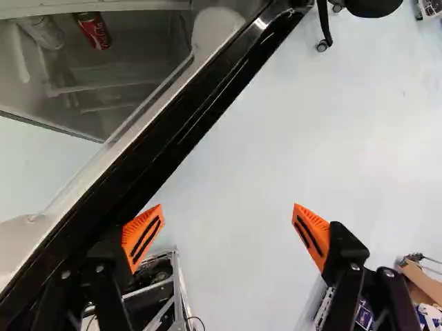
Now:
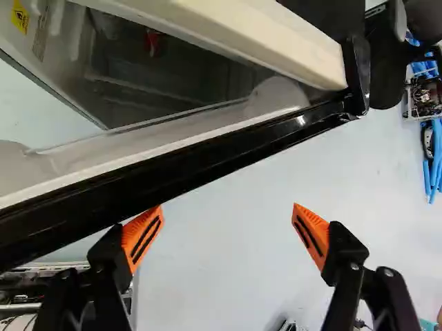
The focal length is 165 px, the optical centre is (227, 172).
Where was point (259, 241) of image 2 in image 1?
[285, 202]
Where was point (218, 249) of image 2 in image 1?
[246, 220]
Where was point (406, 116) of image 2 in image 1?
[420, 17]
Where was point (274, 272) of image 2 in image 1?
hidden
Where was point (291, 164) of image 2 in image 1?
[298, 115]
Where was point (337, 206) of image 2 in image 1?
[363, 144]
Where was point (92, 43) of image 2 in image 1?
[43, 60]
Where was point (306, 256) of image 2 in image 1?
[340, 204]
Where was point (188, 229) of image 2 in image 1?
[211, 209]
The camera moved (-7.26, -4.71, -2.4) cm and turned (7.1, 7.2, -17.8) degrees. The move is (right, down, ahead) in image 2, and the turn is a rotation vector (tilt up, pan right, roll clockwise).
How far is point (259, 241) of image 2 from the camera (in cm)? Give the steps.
Match in image 1: (285, 202)
Lens distortion: small
Without the rotation = (285, 202) rotated by (-7.1, -7.2, 17.8) degrees = (250, 236)
Parallax in x = 250 - 259 = -9 px, too small to triangulate
Estimated depth ≈ 116.5 cm
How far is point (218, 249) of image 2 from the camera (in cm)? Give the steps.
Match in image 1: (246, 220)
Lens distortion: small
Without the rotation = (246, 220) rotated by (-7.1, -7.2, 17.8) degrees = (206, 243)
Parallax in x = 206 - 218 = -12 px
Pixels from centre = 206 - 227 = -21 px
Depth = (focal length · move right - pixels from centre · move ahead) / parallax = (165 · (-7.26) - (-21) · (-2.4)) / (-12) = (-1197.9 - 50.4) / (-12) = -1248.3 / (-12) = 104.0 cm
